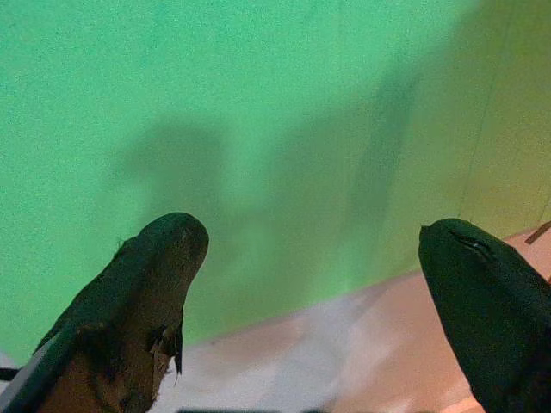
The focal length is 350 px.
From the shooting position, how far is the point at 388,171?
0.845 feet

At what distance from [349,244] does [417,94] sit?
126mm

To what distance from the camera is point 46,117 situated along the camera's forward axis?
168 mm

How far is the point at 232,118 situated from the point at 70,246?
0.125m

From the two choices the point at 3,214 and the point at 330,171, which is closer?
the point at 3,214

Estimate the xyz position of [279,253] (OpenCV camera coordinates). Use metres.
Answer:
(0.001, 0.037, 0.270)

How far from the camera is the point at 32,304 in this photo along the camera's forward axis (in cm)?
22.5

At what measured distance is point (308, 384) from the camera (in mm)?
413

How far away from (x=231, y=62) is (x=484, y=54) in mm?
165

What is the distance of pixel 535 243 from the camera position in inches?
15.10

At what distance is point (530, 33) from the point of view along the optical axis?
22.7 cm

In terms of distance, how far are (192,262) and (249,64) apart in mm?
129

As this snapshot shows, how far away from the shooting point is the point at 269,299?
29.8 centimetres

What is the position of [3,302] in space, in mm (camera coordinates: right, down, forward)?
(-171, 60, 217)

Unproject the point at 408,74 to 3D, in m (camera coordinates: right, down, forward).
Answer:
(0.080, -0.081, 0.216)

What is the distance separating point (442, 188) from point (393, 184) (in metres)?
0.053

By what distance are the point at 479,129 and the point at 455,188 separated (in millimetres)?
53

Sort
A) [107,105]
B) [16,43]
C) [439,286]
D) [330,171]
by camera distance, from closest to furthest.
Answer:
[439,286] → [16,43] → [107,105] → [330,171]

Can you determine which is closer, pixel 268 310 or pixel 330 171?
pixel 330 171

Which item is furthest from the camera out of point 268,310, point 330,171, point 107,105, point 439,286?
point 268,310

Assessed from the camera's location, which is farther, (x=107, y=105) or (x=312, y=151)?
(x=312, y=151)

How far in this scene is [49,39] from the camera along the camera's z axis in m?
0.151

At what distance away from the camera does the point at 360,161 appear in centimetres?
24.4
